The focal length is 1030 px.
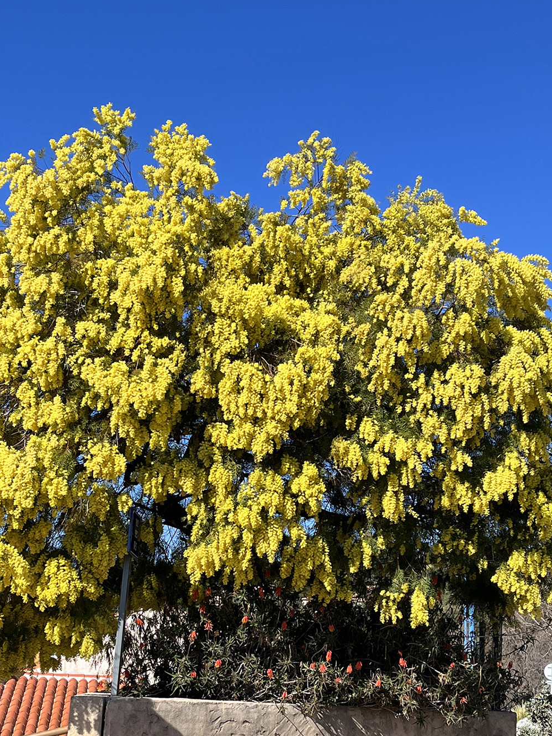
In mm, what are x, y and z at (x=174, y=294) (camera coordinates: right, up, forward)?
(-836, 601, 8557)

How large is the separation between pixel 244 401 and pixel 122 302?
4.30ft

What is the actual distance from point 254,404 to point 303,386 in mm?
412

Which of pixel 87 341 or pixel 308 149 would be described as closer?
pixel 87 341

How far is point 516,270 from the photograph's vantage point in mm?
9072

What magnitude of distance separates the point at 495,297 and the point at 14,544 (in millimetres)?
4559

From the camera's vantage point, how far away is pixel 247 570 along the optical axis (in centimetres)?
831

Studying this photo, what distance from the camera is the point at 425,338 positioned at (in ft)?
28.1

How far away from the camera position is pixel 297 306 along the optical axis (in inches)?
343

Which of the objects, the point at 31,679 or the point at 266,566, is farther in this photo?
the point at 31,679

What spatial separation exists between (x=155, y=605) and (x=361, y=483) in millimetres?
2182

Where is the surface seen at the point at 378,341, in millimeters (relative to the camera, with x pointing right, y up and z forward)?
(849, 214, 8582)

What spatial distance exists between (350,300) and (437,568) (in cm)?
251

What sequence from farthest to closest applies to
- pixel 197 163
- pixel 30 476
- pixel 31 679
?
1. pixel 31 679
2. pixel 197 163
3. pixel 30 476

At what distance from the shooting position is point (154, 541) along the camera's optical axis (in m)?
9.20

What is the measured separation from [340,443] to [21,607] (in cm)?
313

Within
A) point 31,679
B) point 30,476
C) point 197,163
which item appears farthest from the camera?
point 31,679

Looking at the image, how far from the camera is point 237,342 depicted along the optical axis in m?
8.44

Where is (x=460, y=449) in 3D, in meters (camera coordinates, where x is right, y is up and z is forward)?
(1.54, -0.69, 8.64)

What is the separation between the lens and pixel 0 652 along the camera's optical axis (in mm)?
8852

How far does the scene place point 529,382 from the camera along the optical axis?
8.39m

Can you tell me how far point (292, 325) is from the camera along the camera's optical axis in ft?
28.3

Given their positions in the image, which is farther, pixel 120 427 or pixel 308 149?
pixel 308 149
